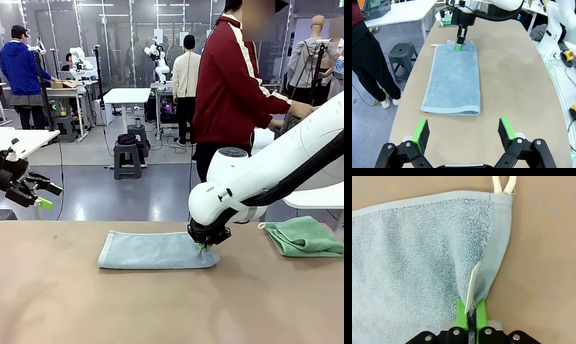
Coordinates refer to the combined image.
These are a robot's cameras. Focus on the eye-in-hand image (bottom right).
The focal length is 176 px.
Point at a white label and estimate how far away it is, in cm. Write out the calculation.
Location: (473, 280)
Endpoints: (466, 314), (477, 262)
Apparent size = √((477 - 466)² + (314 - 262)²) = 53 px
True size ≈ 3.9 cm
Distance from the camera = focal length × true size / apparent size = 176 × 3.9 / 53 = 13.0 cm
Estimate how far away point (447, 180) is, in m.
0.140
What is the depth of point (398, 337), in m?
0.181
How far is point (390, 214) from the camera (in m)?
0.153
